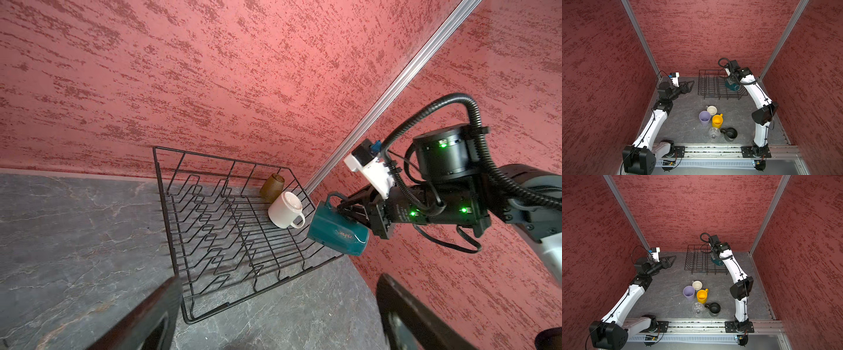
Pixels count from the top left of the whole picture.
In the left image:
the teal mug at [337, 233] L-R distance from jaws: 12 cm right
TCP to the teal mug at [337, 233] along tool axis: 24 cm
